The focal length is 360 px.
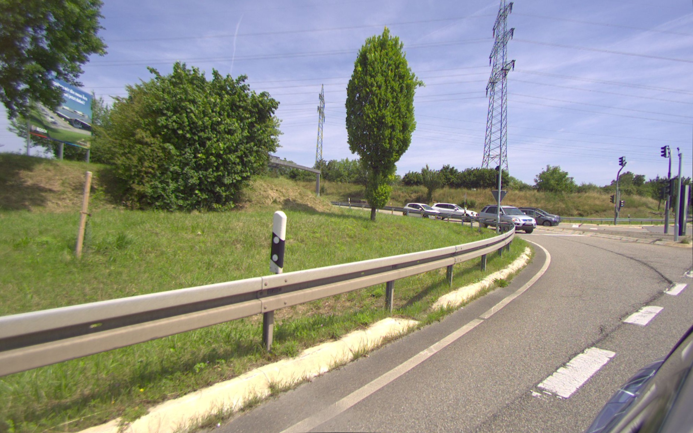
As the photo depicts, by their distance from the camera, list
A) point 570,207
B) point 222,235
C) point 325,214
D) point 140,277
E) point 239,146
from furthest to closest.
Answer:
1. point 570,207
2. point 325,214
3. point 239,146
4. point 222,235
5. point 140,277

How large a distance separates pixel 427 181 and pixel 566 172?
22581mm

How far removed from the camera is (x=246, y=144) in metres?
14.1

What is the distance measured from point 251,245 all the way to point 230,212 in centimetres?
517

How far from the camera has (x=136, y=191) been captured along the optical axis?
39.2 feet

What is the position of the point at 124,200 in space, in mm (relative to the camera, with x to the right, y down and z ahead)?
(-7614, -421, 12558)

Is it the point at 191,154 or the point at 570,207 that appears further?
the point at 570,207

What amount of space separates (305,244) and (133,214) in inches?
216

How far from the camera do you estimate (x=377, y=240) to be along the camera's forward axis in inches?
463

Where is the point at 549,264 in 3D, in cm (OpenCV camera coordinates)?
(573, 139, 989)

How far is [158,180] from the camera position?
12360 millimetres

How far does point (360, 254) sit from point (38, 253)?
6.74 meters

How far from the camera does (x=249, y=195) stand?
53.6 feet

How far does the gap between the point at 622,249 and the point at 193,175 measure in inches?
657

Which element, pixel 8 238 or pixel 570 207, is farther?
pixel 570 207

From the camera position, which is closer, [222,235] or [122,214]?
[222,235]

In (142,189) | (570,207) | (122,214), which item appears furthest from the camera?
(570,207)

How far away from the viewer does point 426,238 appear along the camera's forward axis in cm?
1439

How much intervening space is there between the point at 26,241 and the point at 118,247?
56.1 inches

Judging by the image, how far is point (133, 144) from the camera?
13914 millimetres

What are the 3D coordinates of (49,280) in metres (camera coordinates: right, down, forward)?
(-4.34, 0.97, 5.32)

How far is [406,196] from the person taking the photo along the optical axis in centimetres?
6524

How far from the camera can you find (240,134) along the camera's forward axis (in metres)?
14.0
